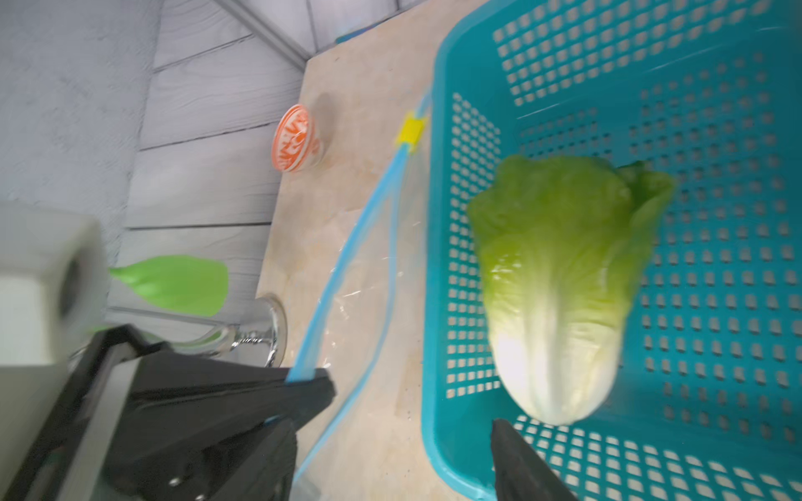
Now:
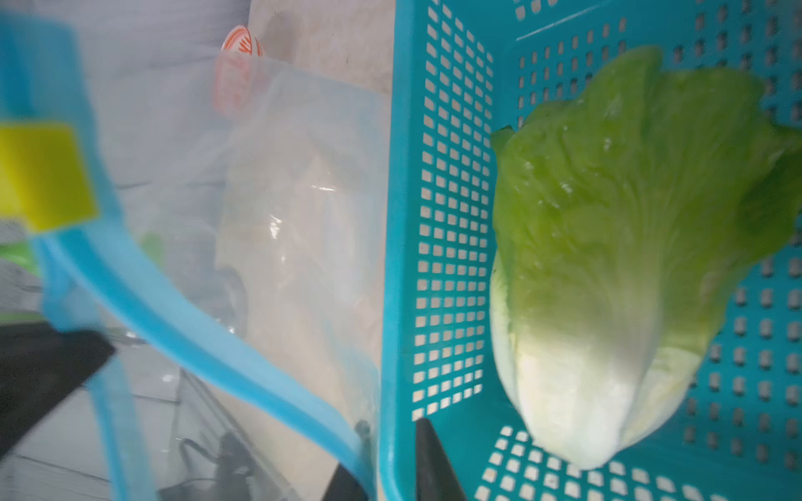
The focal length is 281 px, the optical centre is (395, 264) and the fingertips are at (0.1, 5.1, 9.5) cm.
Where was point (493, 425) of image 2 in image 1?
[510, 411]
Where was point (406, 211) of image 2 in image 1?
[440, 240]
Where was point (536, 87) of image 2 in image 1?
[534, 151]
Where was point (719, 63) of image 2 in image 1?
[659, 138]
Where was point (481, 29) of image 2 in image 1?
[491, 112]
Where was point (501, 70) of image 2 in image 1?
[506, 139]
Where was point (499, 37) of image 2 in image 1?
[504, 117]
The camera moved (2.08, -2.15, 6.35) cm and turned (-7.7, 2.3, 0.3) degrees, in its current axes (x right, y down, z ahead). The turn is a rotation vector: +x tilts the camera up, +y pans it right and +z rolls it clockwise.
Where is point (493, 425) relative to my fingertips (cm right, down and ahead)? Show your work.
In image 1: (510, 411)
Lens distortion: small
With the camera's turn undone = (510, 411) rotated by (7.7, -2.3, -0.3) degrees = (492, 364)
Shift in y = 364 − 425 = -61 px
Pixels from centre = 364 − 264 = 100 px
Depth = (focal length × move down − pixels from centre × move ahead) ÷ shift = (281 × (-2.15) − 100 × 6.35) ÷ (-61) = (-604.15 − 635) ÷ (-61) = -1239.15 ÷ (-61) = 20.3 cm
Right of the camera ≈ 7.1 cm
Down from the camera ≈ 10.8 cm
Offset = (right, down, depth) − fingertips = (7.1, 10.8, 20.3) − (0.1, 5.1, 9.5) = (7.0, 5.7, 10.8) cm
Would closing now pinch that exact spot? no
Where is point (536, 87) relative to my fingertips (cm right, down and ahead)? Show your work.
In image 1: (534, 151)
Lens distortion: small
With the camera's turn undone = (534, 151) rotated by (7.7, -2.3, -0.3) degrees = (528, 106)
Shift in y = 106 − 87 = 19 px
Pixels from centre = 106 − 264 = -158 px
Depth = (focal length × move down − pixels from centre × move ahead) ÷ shift = (281 × (-2.15) − (-158) × 6.35) ÷ 19 = (-604.15 − (-1003.3)) ÷ 19 = 399.15 ÷ 19 = 21.0 cm
Right of the camera ≈ 10.6 cm
Down from the camera ≈ -12.4 cm
Offset = (right, down, depth) − fingertips = (10.6, -12.4, 21.0) − (0.1, 5.1, 9.5) = (10.5, -17.5, 11.5) cm
Would closing now pinch that exact spot? no
